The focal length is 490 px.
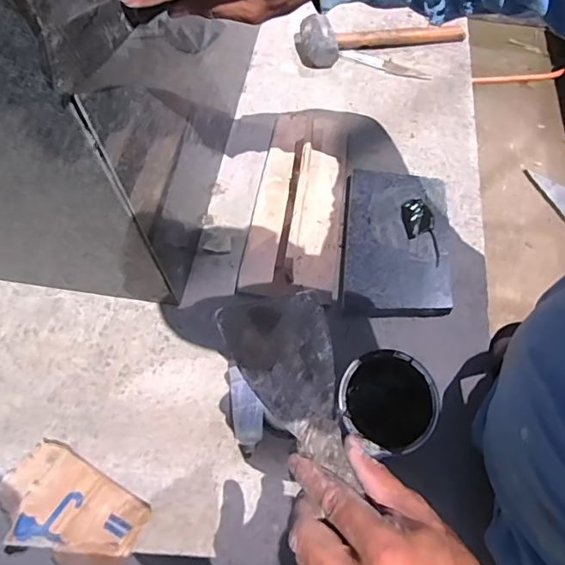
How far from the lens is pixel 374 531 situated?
0.908ft

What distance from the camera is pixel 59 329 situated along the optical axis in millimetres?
677

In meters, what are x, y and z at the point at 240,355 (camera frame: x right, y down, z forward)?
(-0.026, 0.045, 0.330)

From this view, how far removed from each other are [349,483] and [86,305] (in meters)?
0.48

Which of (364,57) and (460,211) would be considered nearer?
(460,211)

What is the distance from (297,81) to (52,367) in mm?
611

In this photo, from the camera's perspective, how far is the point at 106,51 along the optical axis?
32.5 centimetres

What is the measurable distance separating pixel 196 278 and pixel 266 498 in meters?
0.29

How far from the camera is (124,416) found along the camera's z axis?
0.63 m

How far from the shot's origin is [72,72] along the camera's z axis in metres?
0.32

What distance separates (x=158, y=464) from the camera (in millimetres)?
605

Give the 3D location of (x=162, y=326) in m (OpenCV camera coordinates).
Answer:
(-0.155, 0.052, 0.672)

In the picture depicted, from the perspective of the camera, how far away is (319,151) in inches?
30.90

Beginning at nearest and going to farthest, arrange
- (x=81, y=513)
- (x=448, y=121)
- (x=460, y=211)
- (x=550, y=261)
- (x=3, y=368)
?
(x=81, y=513) < (x=3, y=368) < (x=460, y=211) < (x=448, y=121) < (x=550, y=261)

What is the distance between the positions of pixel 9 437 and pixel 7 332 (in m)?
0.13

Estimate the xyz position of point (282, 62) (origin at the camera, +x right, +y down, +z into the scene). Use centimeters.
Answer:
(0.1, -43.0, 89.9)

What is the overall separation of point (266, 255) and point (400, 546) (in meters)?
0.47

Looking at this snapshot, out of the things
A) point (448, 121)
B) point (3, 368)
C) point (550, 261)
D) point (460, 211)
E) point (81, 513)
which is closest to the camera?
point (81, 513)

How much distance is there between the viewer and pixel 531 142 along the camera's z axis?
1.76 metres

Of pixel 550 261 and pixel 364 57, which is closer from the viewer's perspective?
pixel 364 57

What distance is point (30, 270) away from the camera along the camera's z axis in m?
0.72

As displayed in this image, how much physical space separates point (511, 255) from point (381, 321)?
107.6 cm

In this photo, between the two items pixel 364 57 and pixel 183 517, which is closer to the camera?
pixel 183 517
